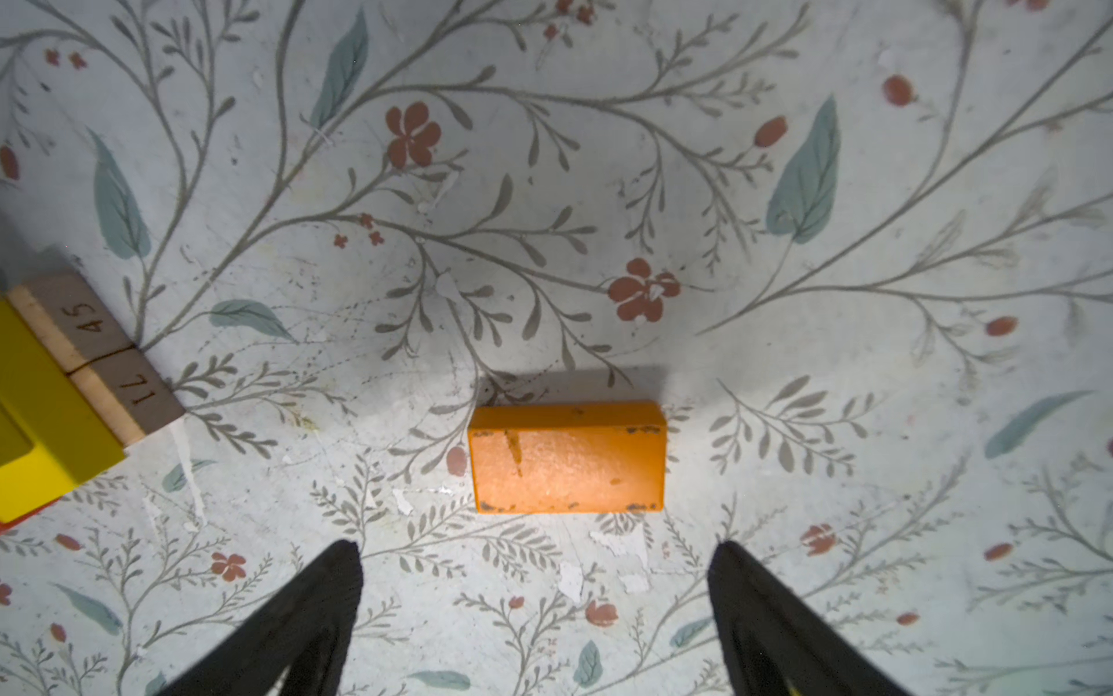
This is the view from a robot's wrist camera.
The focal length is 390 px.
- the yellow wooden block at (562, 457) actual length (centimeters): 5.7
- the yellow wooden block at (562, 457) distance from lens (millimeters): 115
